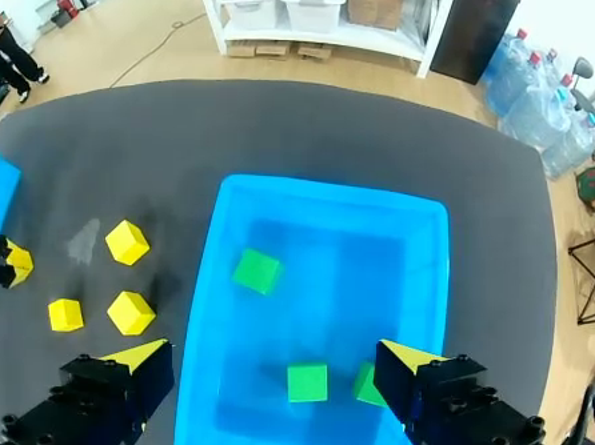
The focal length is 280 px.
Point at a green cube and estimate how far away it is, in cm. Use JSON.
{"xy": [258, 269], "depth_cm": 22.1}
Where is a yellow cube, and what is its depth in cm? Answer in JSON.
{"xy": [128, 245], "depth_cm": 24.3}
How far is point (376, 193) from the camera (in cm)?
18.7
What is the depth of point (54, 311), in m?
0.232
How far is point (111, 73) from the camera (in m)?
1.386
